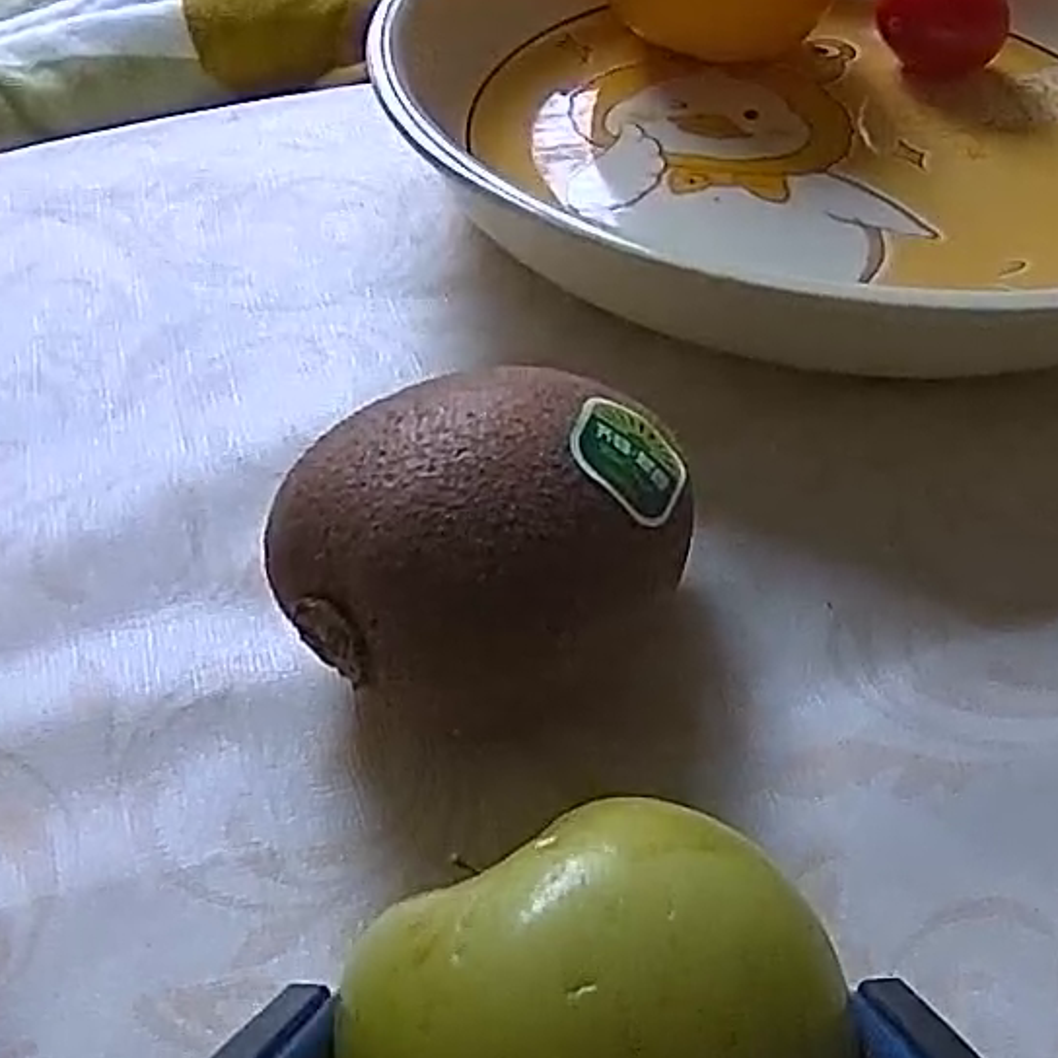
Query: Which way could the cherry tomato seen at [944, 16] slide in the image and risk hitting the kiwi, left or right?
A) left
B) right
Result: A)
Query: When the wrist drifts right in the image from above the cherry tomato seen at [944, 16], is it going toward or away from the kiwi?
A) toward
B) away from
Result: B)
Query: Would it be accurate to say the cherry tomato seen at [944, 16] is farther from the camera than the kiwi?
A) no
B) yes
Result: B)
